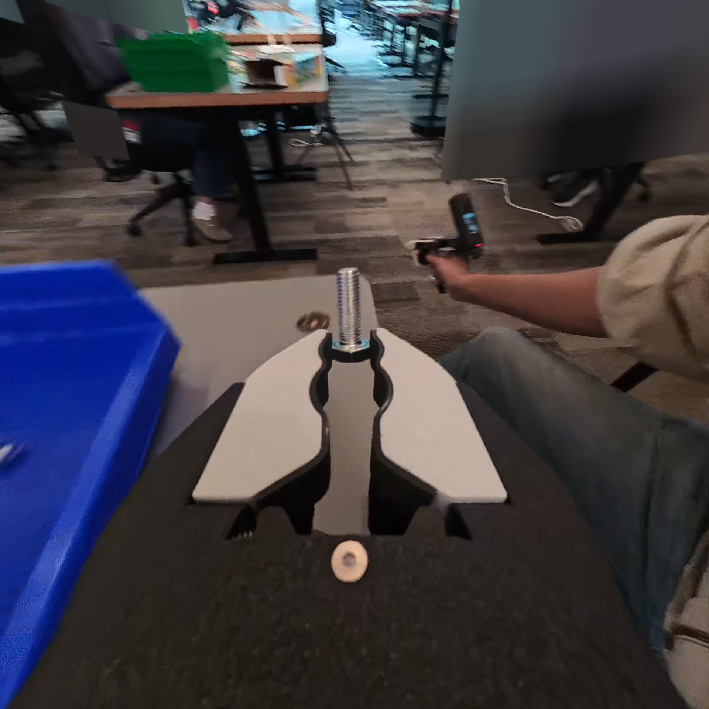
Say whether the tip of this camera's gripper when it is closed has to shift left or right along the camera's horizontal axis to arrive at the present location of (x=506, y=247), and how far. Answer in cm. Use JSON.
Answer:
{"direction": "right", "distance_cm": 86.3}

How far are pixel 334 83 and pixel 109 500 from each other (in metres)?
5.793

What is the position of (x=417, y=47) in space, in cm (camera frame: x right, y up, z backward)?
(84.9, 415.8, -403.3)

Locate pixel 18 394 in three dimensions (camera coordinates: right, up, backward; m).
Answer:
(-0.279, -0.033, -0.247)

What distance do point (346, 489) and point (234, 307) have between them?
0.717 ft

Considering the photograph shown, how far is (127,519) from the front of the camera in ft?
0.193

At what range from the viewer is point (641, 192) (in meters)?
2.052

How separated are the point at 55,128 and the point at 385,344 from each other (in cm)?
422.7

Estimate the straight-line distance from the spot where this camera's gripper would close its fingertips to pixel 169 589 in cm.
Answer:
11.1

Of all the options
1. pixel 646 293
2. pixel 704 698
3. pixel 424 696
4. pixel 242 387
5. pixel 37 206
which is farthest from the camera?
pixel 37 206

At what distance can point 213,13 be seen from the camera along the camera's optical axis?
2289 mm

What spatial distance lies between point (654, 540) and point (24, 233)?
290.5cm

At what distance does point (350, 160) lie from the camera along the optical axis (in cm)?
252.3

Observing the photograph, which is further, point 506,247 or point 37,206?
point 37,206

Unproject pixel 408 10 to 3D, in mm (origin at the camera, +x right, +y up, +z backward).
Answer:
(709, 4477, -3871)

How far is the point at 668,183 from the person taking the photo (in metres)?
2.147

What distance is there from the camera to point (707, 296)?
0.898 ft

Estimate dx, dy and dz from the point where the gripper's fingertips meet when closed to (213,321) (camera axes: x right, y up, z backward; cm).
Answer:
(-14.2, 2.4, -15.9)

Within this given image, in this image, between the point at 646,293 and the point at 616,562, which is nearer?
the point at 616,562

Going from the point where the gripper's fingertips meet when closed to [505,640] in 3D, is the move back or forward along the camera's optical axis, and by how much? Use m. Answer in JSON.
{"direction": "back", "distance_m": 0.102}

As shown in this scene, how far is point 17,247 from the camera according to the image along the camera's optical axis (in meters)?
1.717

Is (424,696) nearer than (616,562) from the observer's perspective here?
Yes

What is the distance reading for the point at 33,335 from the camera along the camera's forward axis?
222 millimetres

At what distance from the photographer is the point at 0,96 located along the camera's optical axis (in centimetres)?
212.5

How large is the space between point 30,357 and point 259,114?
1.263 m

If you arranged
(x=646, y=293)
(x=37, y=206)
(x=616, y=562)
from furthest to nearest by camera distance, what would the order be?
(x=37, y=206), (x=646, y=293), (x=616, y=562)

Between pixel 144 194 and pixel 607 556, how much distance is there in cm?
287.7
